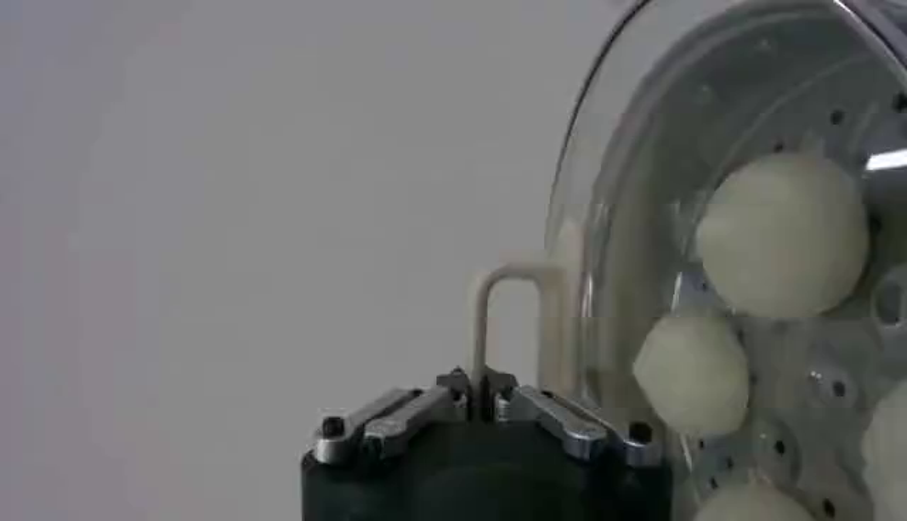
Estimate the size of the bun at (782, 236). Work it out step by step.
Actual span ≈ 7.4 cm
Opposite edges: (782, 150), (782, 319)
Span in pixels = 319 - 150 = 169 px
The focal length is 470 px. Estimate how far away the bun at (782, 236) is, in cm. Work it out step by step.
Distance from the camera = focal length * actual span / span in pixels = 470 * 7.4 / 169 = 20.6 cm
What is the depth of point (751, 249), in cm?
20.3
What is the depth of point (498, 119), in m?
0.470
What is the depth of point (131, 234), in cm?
45.3
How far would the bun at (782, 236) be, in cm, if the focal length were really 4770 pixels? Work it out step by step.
Distance from the camera = focal length * actual span / span in pixels = 4770 * 7.4 / 169 = 208.9 cm
